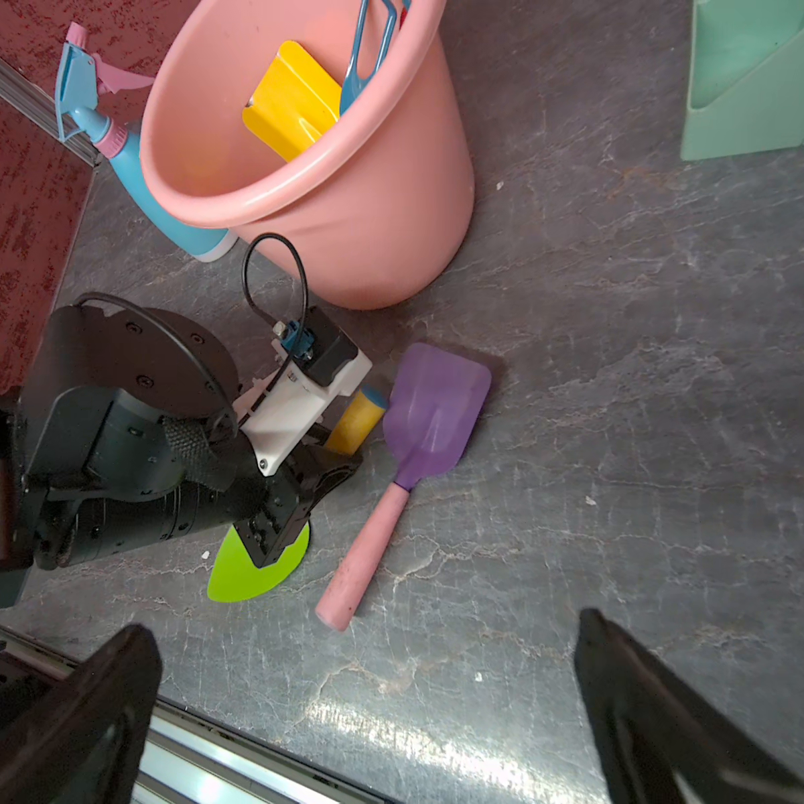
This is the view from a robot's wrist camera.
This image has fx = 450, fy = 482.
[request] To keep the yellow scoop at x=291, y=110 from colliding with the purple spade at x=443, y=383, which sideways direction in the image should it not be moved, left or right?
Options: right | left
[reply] right
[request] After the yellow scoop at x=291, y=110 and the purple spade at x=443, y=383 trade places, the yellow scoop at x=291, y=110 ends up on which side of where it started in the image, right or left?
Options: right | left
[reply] right
